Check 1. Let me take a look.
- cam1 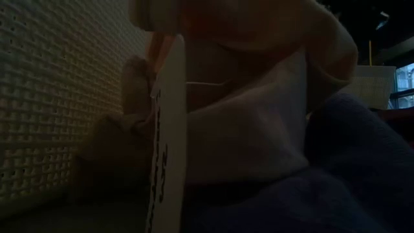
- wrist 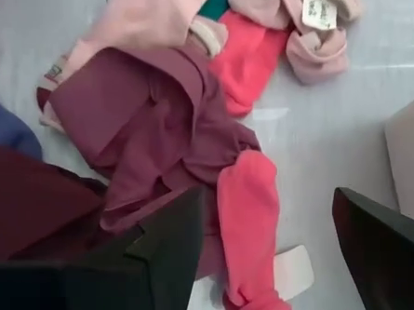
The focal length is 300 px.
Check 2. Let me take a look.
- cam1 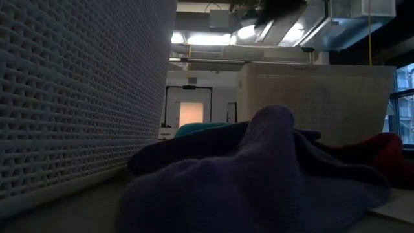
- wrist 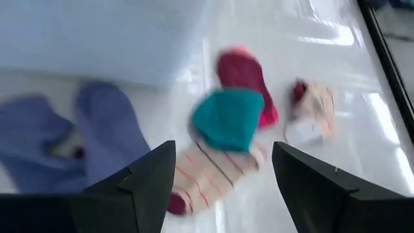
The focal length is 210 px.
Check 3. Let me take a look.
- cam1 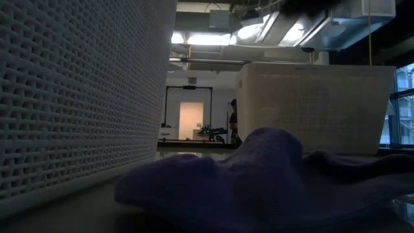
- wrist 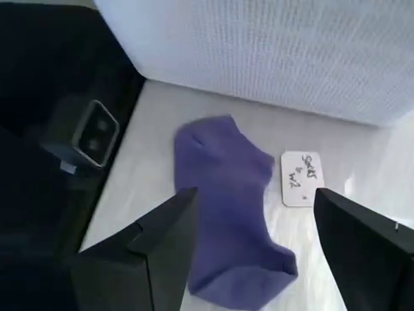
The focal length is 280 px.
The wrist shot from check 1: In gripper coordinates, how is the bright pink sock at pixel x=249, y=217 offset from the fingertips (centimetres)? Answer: 0.7 centimeters left, 5.4 centimeters down and 7.3 centimeters forward, relative to the hand.
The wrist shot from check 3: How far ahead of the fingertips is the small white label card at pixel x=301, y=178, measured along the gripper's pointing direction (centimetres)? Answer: 12.8 centimeters ahead.
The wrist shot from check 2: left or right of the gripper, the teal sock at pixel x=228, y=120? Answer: Going by the photo, right.
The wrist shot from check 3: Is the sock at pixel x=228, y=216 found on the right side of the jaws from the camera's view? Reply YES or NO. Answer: NO.
